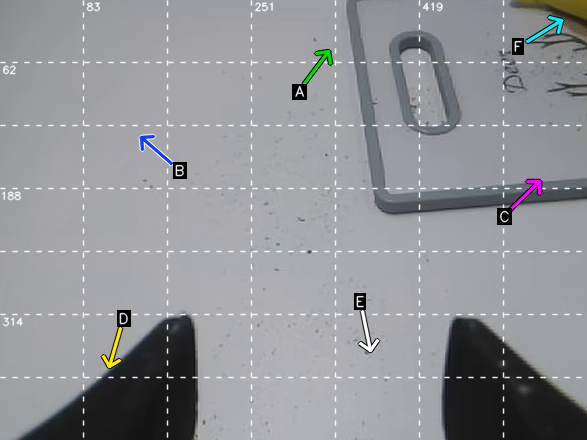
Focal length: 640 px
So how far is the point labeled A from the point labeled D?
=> Around 11.4 in.
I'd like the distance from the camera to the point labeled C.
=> Roughly 15.9 in from the viewpoint.
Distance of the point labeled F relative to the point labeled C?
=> It's about 6.5 in.
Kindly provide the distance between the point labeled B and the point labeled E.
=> That's roughly 9.2 in.
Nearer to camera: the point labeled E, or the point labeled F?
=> Looks like the point labeled E.
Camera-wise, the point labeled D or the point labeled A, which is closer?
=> The point labeled D is the nearer one.
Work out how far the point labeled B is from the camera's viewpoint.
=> Approximately 18.5 in.
